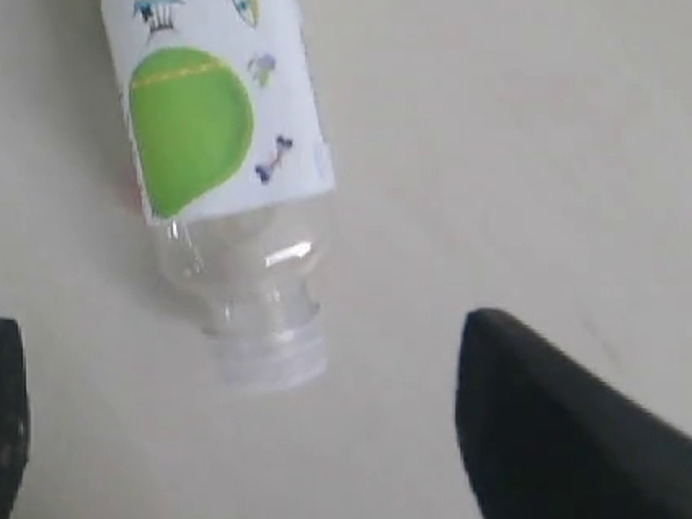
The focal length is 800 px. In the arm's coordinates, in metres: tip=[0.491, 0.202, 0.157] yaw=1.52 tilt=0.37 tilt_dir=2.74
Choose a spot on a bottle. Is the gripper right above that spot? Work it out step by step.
Bottle: at (199, 10)
Going straight down, the gripper lands at: (173, 253)
Gap right in the image: about 0.005 m
Gap up in the image: about 0.074 m
Image right, in the arm's axes = (cos(yaw), sin(yaw)) = (cos(1.52), sin(1.52)) = (0.051, 0.999)
Image up, in the arm's axes = (-sin(yaw), cos(yaw)) = (-0.999, 0.051)
Move = gap right * image right + gap up * image up = 0.005 * (0.051, 0.999) + 0.074 * (-0.999, 0.051) = (-0.074, 0.009) m
Goal = tip + move = (0.491, 0.202) + (-0.074, 0.009) = (0.417, 0.211) m
Distance to move = sqrt((-0.074)^2 + 0.009^2) = 0.075 m
Lined up (within 0.02 m)? 0.075 >= 0.02, so no
